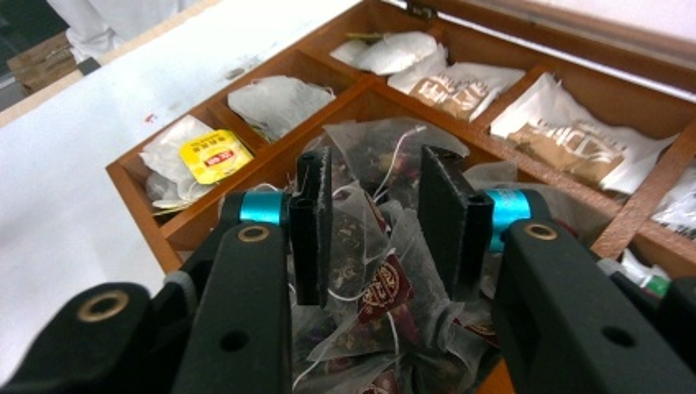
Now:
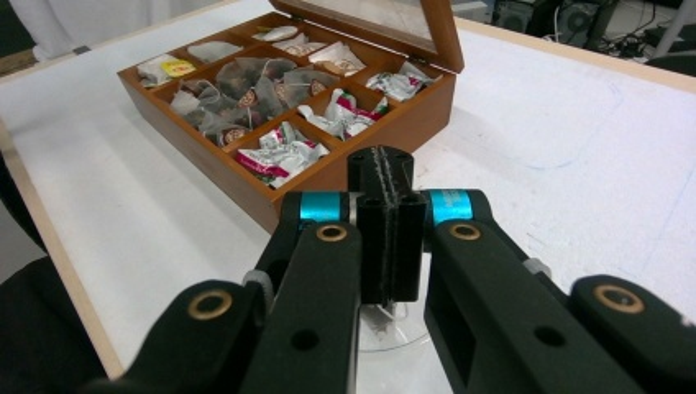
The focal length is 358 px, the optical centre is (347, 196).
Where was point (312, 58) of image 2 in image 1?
[497, 125]
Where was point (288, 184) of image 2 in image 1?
out of view
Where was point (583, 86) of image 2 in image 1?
out of view
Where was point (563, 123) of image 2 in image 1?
out of view
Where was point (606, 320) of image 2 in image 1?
on the gripper
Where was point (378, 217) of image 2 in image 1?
on the gripper
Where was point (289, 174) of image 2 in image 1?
out of view
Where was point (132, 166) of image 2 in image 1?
hidden
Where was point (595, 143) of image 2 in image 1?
out of view
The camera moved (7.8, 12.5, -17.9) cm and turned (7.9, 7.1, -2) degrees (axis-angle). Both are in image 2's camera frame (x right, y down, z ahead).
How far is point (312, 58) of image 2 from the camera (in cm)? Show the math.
Match in image 1: (497, 125)
Lens distortion: small
Corrected for the turn = (497, 125) rotated by (-7.9, -7.1, 2) degrees = (447, 181)
Disparity in x = 447 - 312 = 135 px
Pixels from centre = 447 - 347 = 100 px
Depth = (focal length * move right - pixels from centre * move ahead) / disparity = (358 * 7.8 - 100 * (-17.9)) / 135 = (2792.4 - (-1790)) / 135 = 4582.4 / 135 = 33.9 cm
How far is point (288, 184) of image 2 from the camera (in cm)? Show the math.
Match in image 1: out of view, so can't triangulate
Estimated depth ≈ 22.2 cm
